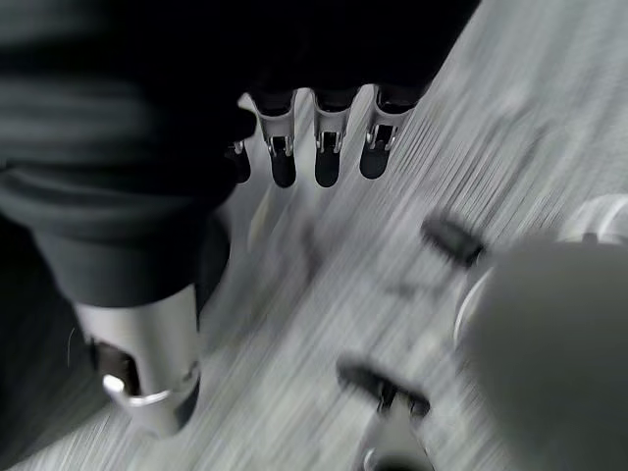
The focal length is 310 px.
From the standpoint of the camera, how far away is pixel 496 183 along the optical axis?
56.1 centimetres

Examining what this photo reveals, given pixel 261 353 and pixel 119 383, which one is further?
pixel 261 353

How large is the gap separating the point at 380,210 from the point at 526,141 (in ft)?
0.904

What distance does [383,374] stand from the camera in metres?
0.615

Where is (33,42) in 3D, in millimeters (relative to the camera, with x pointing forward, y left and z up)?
(38, 33, 26)

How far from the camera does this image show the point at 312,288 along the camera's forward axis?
642 millimetres

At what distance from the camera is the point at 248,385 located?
0.696 meters

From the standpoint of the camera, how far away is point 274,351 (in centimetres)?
67.5

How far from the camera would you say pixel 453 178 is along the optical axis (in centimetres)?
57.8

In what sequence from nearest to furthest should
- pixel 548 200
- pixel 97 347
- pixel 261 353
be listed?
pixel 97 347 → pixel 548 200 → pixel 261 353

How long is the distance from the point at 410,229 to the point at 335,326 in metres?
0.248

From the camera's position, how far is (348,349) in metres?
0.639

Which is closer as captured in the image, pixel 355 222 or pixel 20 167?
pixel 20 167

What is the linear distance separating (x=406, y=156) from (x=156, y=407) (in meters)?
0.595

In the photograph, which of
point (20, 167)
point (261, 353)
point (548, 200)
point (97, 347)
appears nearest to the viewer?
point (20, 167)

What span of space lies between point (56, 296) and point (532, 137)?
0.711 m

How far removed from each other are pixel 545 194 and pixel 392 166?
0.858 feet

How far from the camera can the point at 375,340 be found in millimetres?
623

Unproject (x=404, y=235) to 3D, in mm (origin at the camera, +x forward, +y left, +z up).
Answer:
(599, -206, 28)

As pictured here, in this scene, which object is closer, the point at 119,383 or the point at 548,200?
the point at 119,383

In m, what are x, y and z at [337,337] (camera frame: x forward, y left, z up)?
(0.644, -0.080, -0.183)

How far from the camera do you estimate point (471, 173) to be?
571 millimetres

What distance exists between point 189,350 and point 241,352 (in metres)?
0.638
